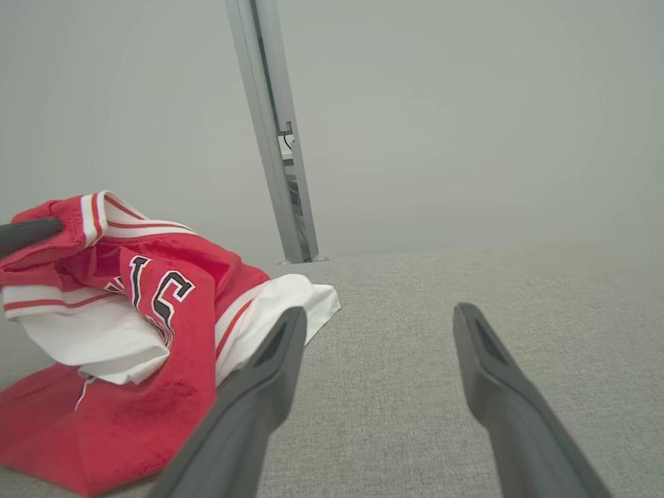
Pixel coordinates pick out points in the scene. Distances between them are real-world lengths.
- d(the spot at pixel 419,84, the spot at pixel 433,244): 28.5 cm
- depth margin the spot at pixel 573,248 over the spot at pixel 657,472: 23.8 cm
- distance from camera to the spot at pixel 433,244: 71.7 cm
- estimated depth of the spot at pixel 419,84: 60.9 cm
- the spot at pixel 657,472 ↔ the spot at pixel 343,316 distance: 23.1 cm
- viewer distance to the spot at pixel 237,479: 6.1 cm
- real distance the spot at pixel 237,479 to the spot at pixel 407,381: 19.3 cm
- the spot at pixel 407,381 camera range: 23.5 cm
